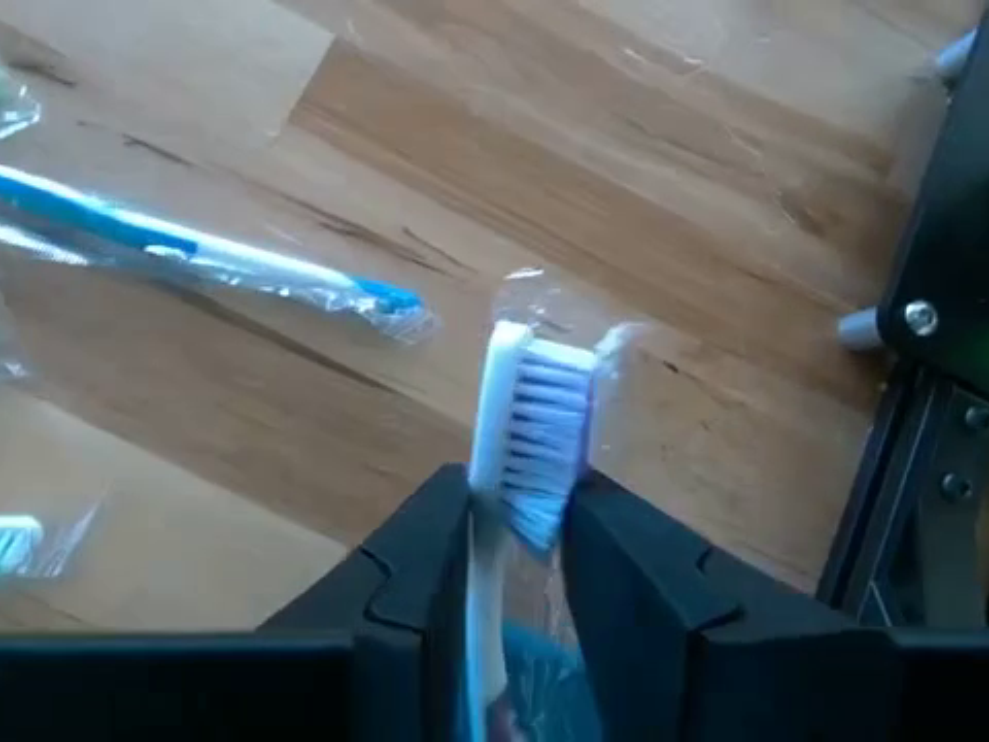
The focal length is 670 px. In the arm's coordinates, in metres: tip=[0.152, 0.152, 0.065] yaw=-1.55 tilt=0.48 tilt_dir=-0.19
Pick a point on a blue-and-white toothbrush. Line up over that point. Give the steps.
Blue-and-white toothbrush: at (209, 254)
Spot straight below the gripper: (524, 482)
Gap right in the image: about -0.072 m
Gap up in the image: about 0.058 m
Image right, in the arm's axes = (cos(yaw), sin(yaw)) = (cos(-1.55), sin(-1.55)) = (0.021, -1.000)
Image up, in the arm's axes = (-sin(yaw), cos(yaw)) = (1.000, 0.021)
Move = gap right * image right + gap up * image up = -0.072 * (0.021, -1.000) + 0.058 * (1.000, 0.021) = (0.056, 0.073) m
New position = tip + move = (0.152, 0.152) + (0.056, 0.073) = (0.208, 0.225) m
Distance to move = sqrt(0.056^2 + 0.073^2) = 0.092 m
Lined up to begin with (within 0.02 m)? 0.092 >= 0.02, so no
